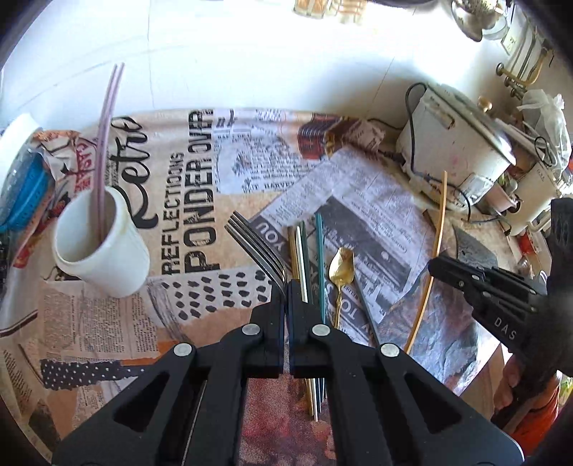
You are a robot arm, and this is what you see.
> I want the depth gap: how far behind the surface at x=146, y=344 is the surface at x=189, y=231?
3.2 inches
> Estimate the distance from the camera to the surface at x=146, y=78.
9.3 inches
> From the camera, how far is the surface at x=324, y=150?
15.9 inches
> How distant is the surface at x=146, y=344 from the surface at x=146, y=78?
14.9 inches
